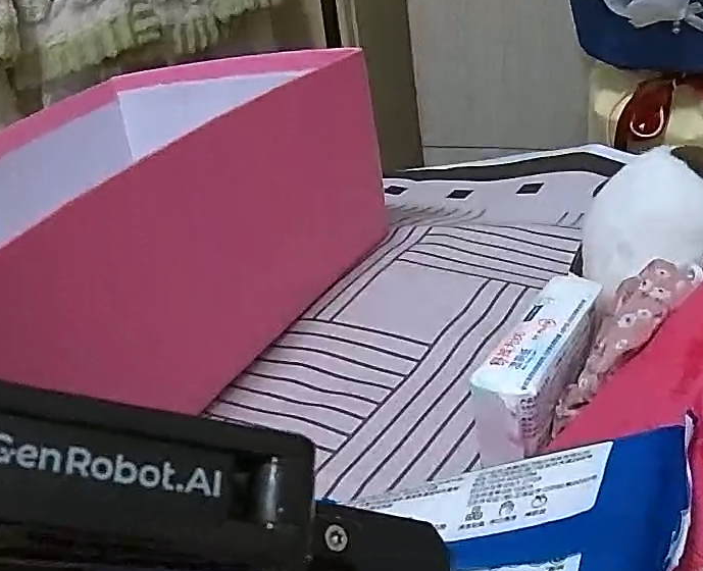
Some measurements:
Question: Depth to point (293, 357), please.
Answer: 34.4 centimetres

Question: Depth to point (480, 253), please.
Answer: 40.0 centimetres

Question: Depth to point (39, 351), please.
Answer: 24.1 centimetres

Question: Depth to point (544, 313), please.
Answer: 26.3 centimetres

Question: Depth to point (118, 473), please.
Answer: 9.9 centimetres

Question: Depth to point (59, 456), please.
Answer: 9.7 centimetres

